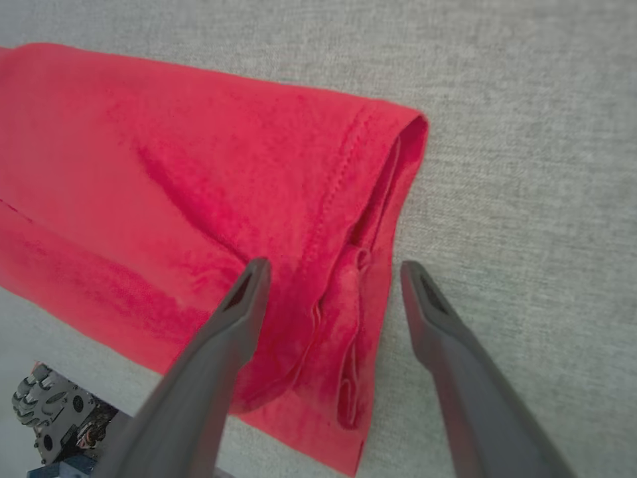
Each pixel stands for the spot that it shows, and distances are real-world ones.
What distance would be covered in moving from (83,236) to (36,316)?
0.10 metres

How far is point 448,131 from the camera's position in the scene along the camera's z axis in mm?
108

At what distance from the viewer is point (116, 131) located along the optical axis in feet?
0.48

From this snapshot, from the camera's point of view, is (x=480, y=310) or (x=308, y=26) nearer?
(x=480, y=310)

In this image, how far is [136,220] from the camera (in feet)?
0.47

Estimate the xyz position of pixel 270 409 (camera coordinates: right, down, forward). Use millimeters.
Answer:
(-20, 69, 132)

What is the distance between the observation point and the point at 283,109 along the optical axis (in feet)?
0.39

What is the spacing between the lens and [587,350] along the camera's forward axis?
95 millimetres

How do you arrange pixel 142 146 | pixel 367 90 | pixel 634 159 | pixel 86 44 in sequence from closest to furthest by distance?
pixel 634 159 → pixel 367 90 → pixel 142 146 → pixel 86 44

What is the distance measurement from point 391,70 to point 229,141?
6.6cm

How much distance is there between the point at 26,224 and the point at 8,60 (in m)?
0.09

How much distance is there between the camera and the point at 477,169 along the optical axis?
0.343ft

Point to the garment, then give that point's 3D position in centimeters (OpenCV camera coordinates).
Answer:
(197, 166), at (-5.0, -3.0, 13.4)

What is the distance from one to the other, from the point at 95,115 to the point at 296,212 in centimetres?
11.1

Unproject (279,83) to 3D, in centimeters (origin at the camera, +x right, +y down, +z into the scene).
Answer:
(-1.5, -5.9, 12.3)

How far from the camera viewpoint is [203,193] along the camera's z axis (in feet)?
0.44

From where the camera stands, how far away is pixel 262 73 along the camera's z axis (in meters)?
0.13

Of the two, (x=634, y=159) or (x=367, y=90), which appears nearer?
(x=634, y=159)
